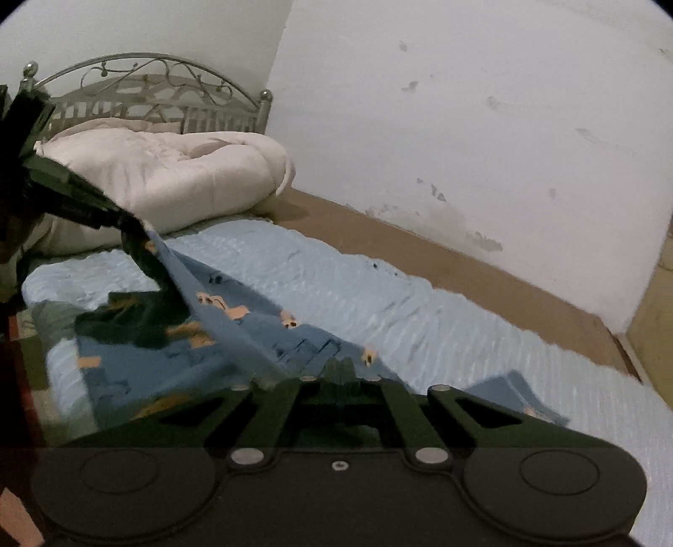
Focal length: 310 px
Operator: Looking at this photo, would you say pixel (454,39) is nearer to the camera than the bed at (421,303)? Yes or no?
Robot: No.
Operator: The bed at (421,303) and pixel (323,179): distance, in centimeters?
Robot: That's roughly 127.9 centimeters.
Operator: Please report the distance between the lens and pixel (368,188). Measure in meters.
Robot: 1.533 meters or so.
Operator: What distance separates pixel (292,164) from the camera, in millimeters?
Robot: 1009 millimeters or so.
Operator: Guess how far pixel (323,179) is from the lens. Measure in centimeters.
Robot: It's roughly 165.8 centimeters from the lens.
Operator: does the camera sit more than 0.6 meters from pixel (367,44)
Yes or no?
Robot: Yes.
